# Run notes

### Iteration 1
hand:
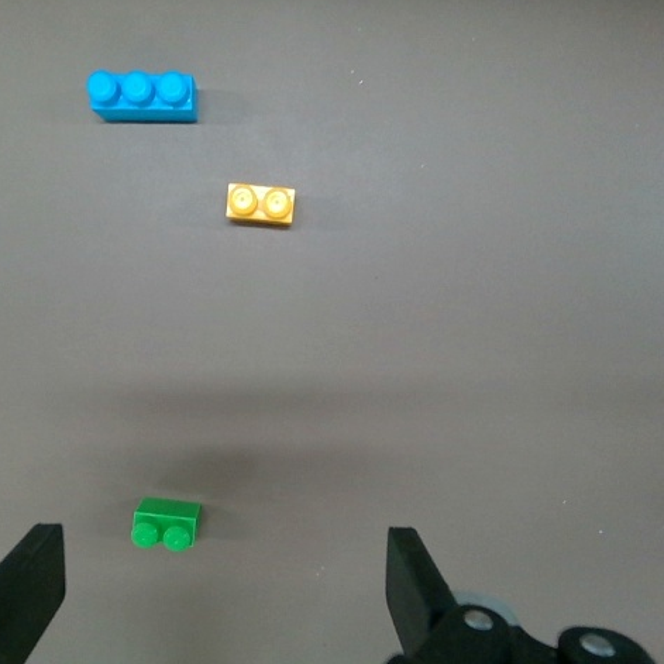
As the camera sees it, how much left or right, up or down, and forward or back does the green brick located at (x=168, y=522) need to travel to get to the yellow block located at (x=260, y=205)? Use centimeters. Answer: Right: 9.2cm / up: 30.6cm / back: 4.0cm
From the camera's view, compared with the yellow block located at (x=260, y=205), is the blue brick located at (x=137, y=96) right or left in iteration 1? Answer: Left

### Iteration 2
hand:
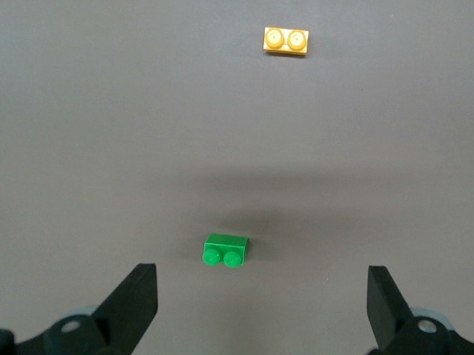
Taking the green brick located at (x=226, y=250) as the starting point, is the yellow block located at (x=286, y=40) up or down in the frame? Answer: Up
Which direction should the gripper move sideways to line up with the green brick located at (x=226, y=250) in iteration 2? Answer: Left
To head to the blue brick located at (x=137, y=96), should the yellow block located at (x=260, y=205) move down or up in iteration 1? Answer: Up
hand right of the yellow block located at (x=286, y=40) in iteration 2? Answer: No
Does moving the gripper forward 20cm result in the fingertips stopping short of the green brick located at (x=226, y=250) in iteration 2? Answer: Yes
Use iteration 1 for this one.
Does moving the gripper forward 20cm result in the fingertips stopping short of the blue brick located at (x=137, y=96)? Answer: Yes
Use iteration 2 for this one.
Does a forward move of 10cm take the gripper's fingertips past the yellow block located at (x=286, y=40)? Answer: No
